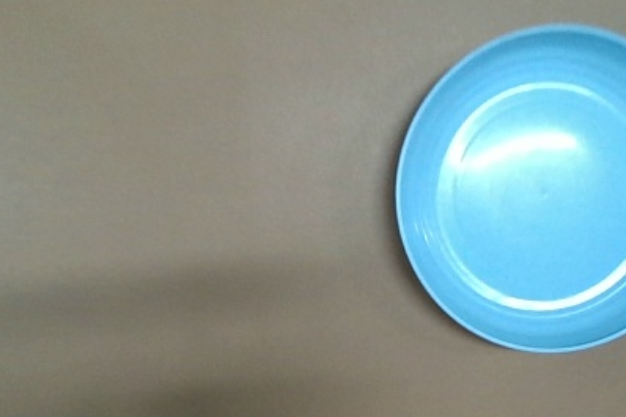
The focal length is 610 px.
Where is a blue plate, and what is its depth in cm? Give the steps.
Position in the image: (557, 192)
Edge pixels: (556, 25), (556, 350)
Apparent size = 350 - 25 = 325 px
True size ≈ 19.7 cm
Distance from the camera = focal length * true size / apparent size = 610 * 19.7 / 325 = 37.0 cm
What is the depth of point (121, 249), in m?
0.392
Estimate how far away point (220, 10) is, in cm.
37.9
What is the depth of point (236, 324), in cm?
39.9
